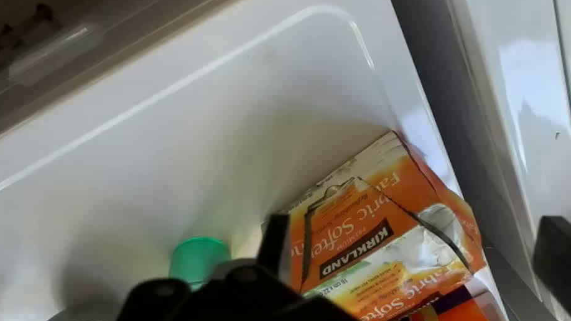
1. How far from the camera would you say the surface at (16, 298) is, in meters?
0.509 m
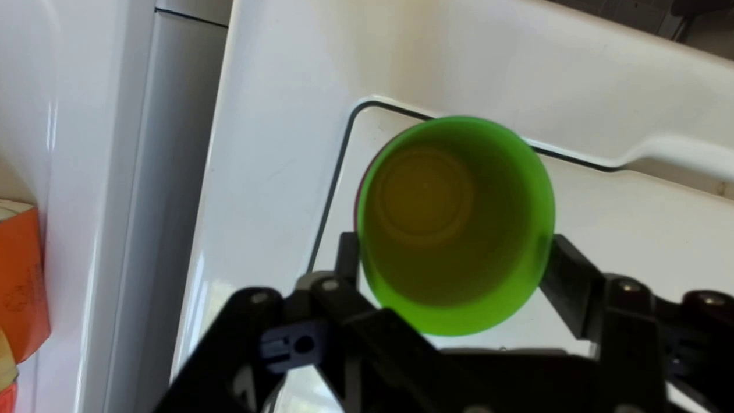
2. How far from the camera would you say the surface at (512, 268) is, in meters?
0.185 m
